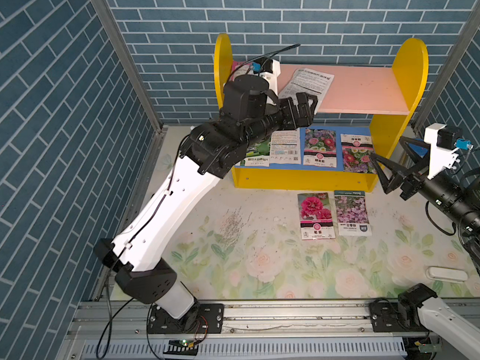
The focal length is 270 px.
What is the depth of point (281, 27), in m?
0.921
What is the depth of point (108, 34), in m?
0.909
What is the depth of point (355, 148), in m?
0.971
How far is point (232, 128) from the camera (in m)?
0.447
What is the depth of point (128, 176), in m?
1.040
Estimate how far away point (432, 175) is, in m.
0.470
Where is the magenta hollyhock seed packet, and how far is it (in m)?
(314, 208), 0.972 m
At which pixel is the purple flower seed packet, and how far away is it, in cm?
(351, 206), 96.4 cm
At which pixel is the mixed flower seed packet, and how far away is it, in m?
(319, 145), 0.968 m
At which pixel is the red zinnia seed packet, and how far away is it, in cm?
(358, 152), 95.3 cm
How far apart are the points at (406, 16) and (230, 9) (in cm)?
57.8
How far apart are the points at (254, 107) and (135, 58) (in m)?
0.804
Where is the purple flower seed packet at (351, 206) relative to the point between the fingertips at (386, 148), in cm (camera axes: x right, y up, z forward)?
3.6, -20.5, 40.2
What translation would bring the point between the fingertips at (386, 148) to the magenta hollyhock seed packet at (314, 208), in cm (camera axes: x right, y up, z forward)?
-9.2, -21.4, 41.1
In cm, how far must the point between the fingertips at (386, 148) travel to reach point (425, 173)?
10.4
